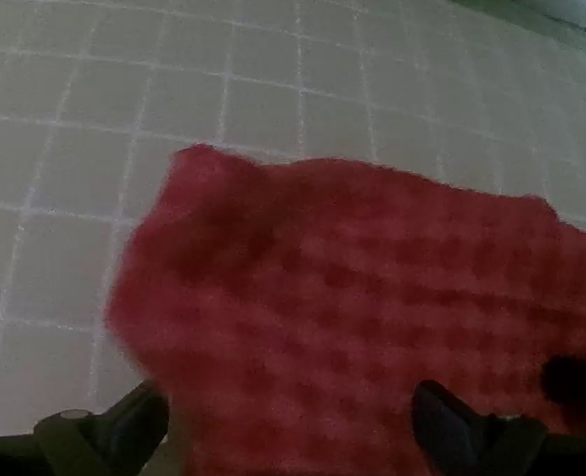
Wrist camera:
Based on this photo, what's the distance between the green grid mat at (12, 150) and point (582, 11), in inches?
Roughly 17.1 in.
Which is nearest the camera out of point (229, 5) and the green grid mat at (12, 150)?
the green grid mat at (12, 150)
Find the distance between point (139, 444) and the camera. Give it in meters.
The depth is 0.110 m.
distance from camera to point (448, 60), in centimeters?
Somewhere near 32.9 cm.
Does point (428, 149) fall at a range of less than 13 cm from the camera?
No
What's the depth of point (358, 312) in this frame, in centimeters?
18.1 cm.
